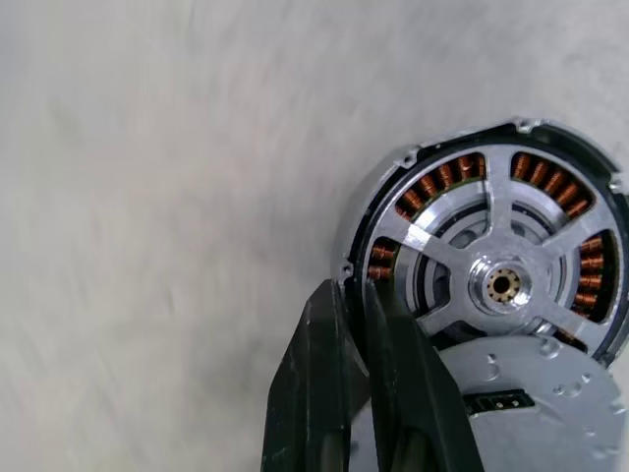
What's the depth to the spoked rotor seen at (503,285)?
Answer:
around 9.4 cm
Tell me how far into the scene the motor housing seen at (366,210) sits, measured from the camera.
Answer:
around 10.0 cm
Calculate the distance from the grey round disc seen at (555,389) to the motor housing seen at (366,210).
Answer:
around 6.1 cm
